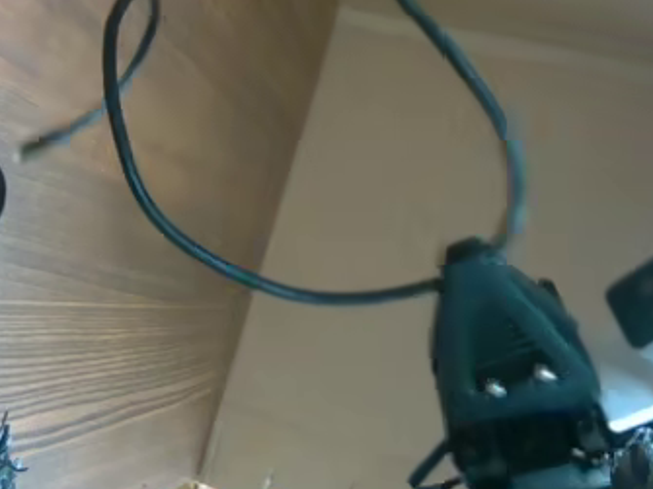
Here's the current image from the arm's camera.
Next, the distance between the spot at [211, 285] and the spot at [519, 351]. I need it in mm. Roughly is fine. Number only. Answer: 627
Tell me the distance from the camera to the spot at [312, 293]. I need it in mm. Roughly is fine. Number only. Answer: 974
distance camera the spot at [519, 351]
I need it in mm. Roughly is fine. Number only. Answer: 259
